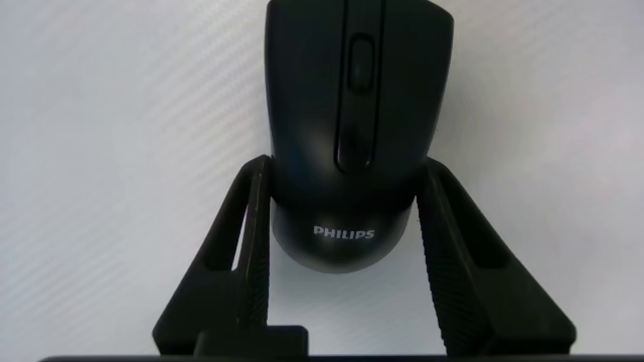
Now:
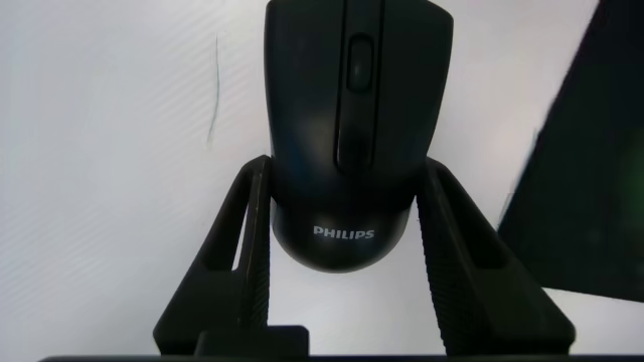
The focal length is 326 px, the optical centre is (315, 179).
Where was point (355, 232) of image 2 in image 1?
on the gripper
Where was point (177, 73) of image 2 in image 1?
[240, 111]
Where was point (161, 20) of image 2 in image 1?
[215, 30]
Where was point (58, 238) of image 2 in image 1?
[80, 332]
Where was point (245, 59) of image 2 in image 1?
hidden
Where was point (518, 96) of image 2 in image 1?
out of view
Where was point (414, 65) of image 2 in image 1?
on the gripper
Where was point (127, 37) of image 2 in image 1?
[163, 59]
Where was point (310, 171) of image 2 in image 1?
on the gripper
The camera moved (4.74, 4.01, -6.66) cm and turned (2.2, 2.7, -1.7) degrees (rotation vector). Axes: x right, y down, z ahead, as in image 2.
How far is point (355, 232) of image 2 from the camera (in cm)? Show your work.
Same point in image 1: it moves with the camera, so can't triangulate
Estimated depth ~ 10.8 cm
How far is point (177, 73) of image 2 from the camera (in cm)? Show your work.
Same point in image 1: (240, 111)
Lens distortion: small
With the camera's turn undone = (240, 111) rotated by (-2.2, -2.7, 1.7) degrees = (226, 121)
Parallax in x = 226 - 177 = 49 px
Pixels from centre = 226 - 315 = -89 px
Depth = (focal length * move right - pixels from centre * move ahead) / parallax = (326 * 4.74 - (-89) * (-6.66)) / 49 = (1545.24 - 592.74) / 49 = 952.5 / 49 = 19.4 cm
